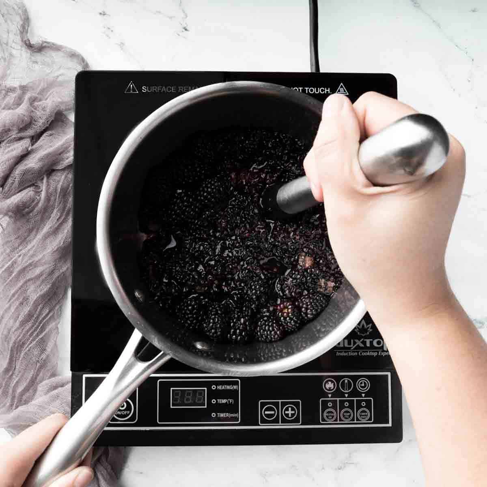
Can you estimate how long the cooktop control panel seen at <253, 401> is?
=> ~11.0 inches
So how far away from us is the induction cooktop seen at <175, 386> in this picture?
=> ~26.6 inches
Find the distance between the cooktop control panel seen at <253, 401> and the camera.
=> ~26.7 inches
